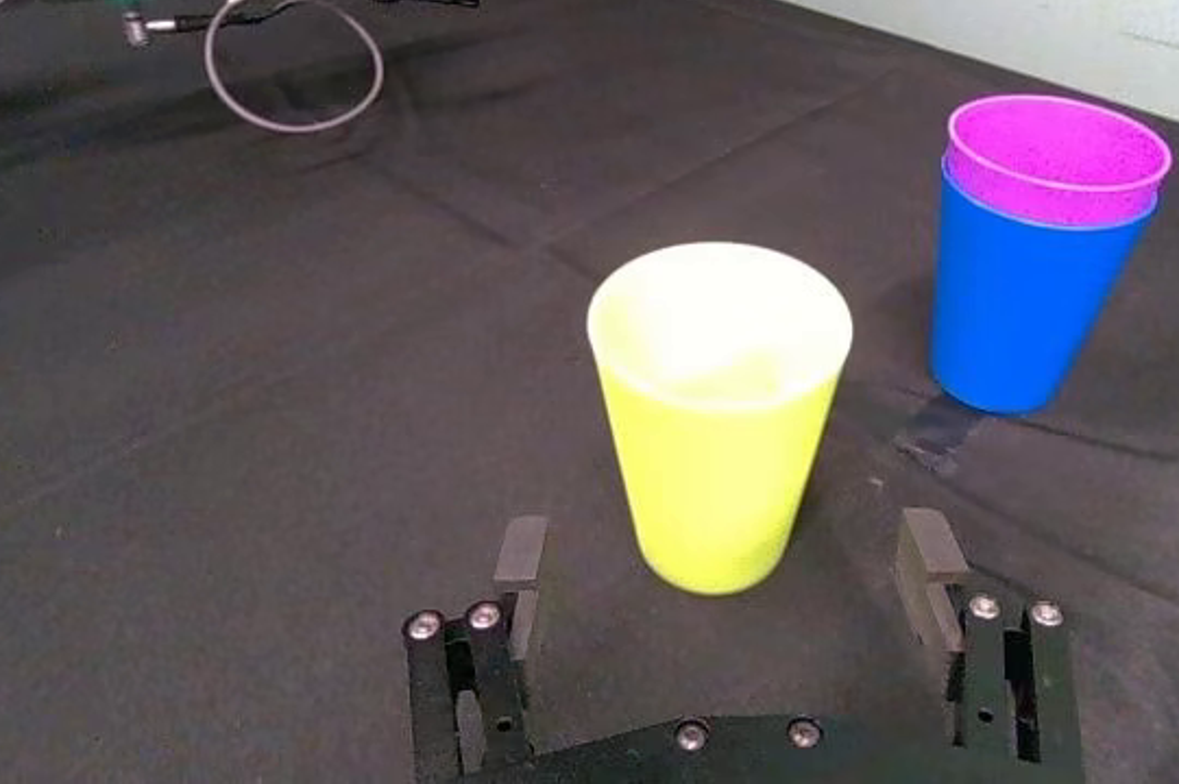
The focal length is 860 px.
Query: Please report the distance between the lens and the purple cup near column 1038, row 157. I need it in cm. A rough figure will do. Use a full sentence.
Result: Along the camera's viewing axis, the purple cup near column 1038, row 157 is 29 cm out.
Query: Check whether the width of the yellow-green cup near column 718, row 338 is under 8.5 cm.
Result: Yes
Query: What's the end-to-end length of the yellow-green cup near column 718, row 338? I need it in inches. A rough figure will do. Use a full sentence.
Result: Measured end to end, the yellow-green cup near column 718, row 338 is approximately 4 in.
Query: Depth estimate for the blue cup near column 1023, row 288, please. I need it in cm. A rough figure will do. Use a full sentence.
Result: The estimated depth of the blue cup near column 1023, row 288 from the camera is 26 cm.
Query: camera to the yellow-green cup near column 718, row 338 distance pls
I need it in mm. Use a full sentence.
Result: Seen from the camera, the yellow-green cup near column 718, row 338 lies at a depth of 239 mm.
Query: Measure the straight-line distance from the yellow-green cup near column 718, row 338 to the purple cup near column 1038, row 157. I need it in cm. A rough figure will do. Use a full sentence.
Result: The Euclidean distance from the yellow-green cup near column 718, row 338 to the purple cup near column 1038, row 157 measures 14 cm.
